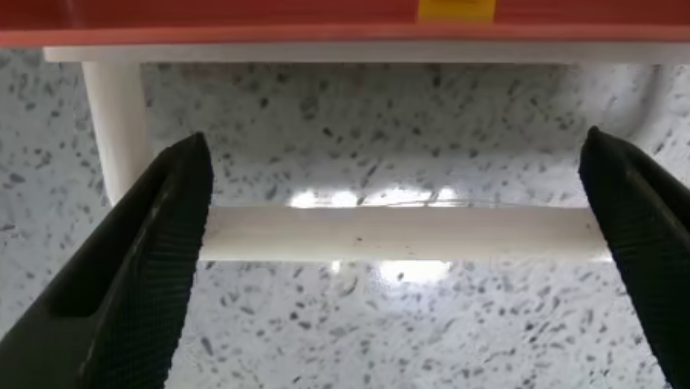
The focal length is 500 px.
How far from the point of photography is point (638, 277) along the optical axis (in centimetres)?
9.4

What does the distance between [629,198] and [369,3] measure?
76 millimetres

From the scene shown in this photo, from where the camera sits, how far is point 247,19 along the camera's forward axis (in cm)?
12.6

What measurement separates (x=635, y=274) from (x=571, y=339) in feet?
0.28

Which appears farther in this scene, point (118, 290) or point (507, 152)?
point (507, 152)

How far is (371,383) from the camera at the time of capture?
0.585ft

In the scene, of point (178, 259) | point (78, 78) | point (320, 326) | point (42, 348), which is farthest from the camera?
point (320, 326)

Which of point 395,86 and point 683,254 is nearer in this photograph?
point 683,254

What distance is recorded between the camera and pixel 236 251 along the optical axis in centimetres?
12.6

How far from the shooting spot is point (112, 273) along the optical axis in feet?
0.27

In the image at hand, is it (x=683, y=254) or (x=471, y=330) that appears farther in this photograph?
(x=471, y=330)

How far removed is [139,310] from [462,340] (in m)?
0.12

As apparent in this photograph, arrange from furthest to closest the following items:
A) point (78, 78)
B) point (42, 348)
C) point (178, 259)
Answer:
point (78, 78) → point (178, 259) → point (42, 348)

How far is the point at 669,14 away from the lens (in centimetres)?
12.2

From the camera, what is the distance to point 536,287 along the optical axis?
0.16 metres

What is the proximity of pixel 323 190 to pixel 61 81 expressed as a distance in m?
0.08

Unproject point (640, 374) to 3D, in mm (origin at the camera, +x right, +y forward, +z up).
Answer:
(107, 177, -65)

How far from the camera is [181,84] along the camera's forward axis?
0.14m

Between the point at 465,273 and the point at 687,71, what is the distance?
8.8 cm

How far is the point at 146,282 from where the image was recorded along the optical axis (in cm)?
8.1

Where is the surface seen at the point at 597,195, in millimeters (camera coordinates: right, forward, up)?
(56, 108, 0)

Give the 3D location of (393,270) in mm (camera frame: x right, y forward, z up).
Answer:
(16, 161, -24)
